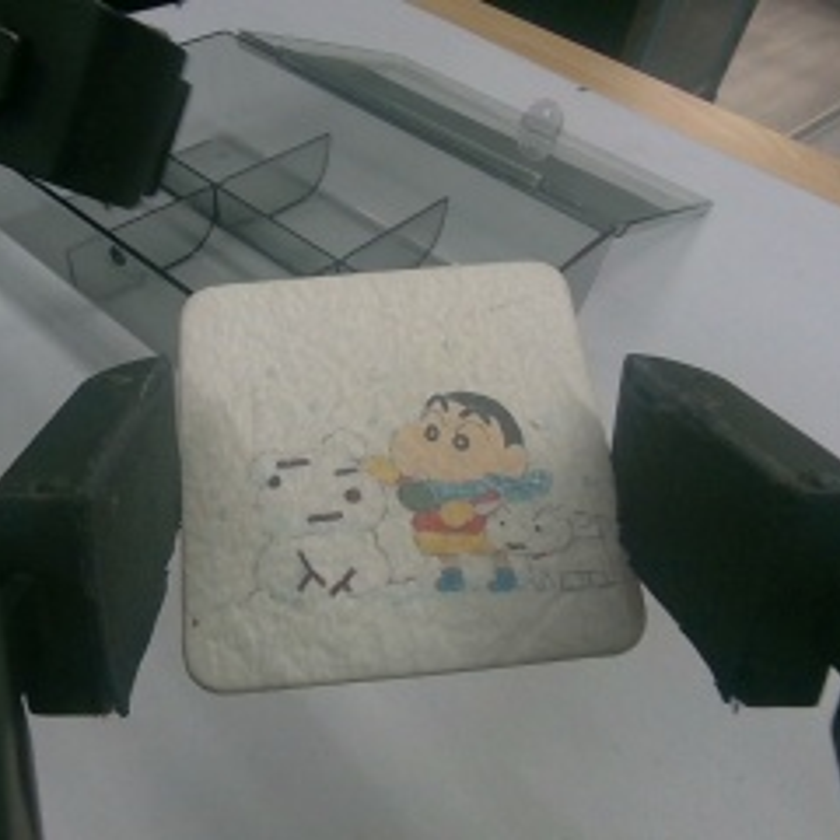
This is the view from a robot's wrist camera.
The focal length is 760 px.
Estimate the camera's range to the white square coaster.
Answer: 85 millimeters
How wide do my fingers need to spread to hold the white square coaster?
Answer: 50 millimeters
